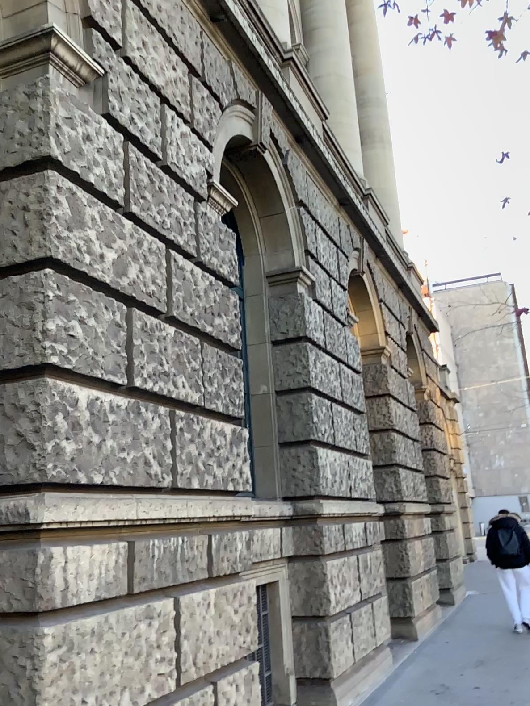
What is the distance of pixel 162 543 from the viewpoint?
12.3 ft

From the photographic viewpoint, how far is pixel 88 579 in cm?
319

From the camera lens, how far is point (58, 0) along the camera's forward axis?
3622 millimetres

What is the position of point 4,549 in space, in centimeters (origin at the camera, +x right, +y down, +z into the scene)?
(-108, 82, 296)

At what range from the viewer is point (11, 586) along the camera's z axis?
2.99 metres

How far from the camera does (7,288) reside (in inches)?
128

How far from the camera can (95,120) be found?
3.72m

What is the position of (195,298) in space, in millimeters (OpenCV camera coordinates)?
(-447, -351, 4561)

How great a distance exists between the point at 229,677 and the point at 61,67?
3.56 metres

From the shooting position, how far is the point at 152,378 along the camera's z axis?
3.89m

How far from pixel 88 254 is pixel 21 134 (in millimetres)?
685

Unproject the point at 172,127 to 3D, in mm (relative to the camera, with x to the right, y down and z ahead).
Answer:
(-613, -1488, 4637)

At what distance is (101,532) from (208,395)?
1.44 m

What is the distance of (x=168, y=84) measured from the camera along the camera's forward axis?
470 centimetres

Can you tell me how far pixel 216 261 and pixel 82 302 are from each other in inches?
65.5

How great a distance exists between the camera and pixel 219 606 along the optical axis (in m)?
4.36
